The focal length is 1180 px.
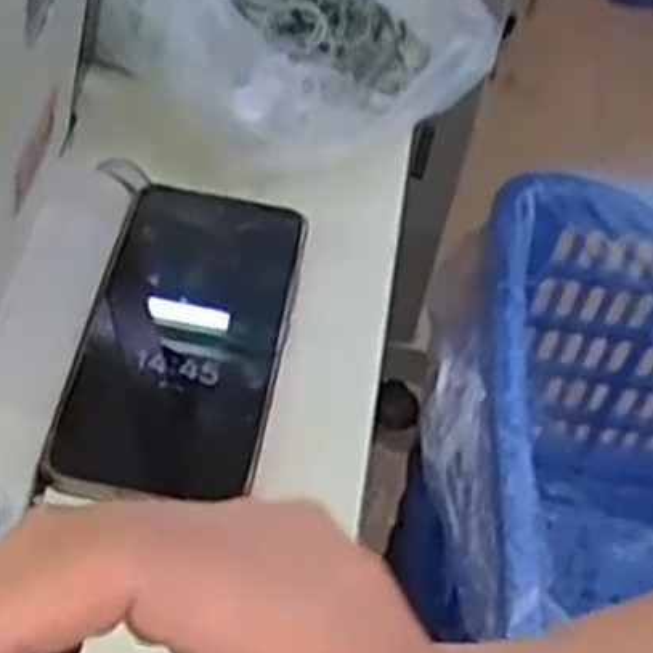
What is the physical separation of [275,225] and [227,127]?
4.8 cm

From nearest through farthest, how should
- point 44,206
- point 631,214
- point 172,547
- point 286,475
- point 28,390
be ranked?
point 172,547 → point 28,390 → point 44,206 → point 286,475 → point 631,214

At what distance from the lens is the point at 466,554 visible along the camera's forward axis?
664 millimetres

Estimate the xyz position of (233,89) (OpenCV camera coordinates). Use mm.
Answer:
(-40, -102, 508)

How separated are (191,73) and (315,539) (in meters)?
0.34

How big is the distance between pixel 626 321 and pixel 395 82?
42.6 cm

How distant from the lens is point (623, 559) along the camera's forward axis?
3.139 ft

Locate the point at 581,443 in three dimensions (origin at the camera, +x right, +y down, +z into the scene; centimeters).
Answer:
(21.7, 10.0, 102.8)

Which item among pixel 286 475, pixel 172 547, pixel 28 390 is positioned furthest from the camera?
pixel 286 475

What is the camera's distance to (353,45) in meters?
0.59

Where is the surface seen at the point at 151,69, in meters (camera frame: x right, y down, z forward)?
(-0.079, -0.116, 0.532)

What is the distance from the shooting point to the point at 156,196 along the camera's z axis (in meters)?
0.52

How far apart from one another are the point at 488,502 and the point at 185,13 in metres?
0.32

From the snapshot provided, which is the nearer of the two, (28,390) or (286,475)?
(28,390)

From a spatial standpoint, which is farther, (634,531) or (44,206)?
(634,531)

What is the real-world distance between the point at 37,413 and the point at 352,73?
241 millimetres

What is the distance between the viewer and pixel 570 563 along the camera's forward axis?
0.96 m

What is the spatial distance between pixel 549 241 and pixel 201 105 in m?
0.41

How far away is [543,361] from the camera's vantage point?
990 mm

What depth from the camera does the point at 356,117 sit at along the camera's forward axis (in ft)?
1.85

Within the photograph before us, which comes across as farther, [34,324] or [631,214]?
[631,214]

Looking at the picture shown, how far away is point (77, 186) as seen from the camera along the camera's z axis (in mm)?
513

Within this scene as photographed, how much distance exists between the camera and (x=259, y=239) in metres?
0.53
